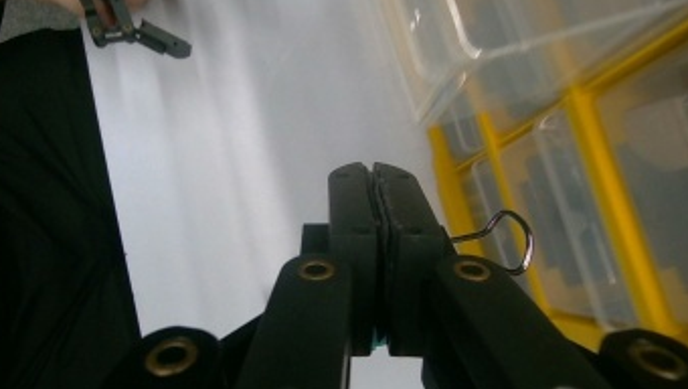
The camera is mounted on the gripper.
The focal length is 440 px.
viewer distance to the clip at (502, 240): 32.8 centimetres
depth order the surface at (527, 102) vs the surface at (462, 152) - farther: The surface at (462, 152)
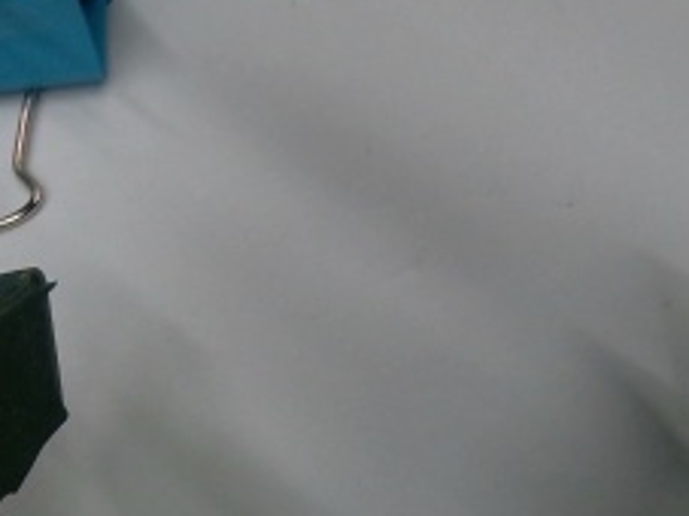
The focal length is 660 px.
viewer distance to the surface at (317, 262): 11.5 centimetres
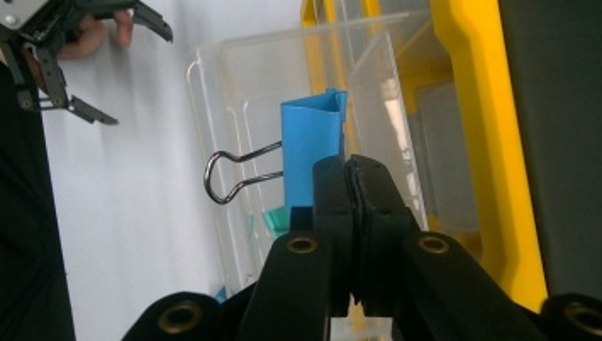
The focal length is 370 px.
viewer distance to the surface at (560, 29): 13.0 centimetres
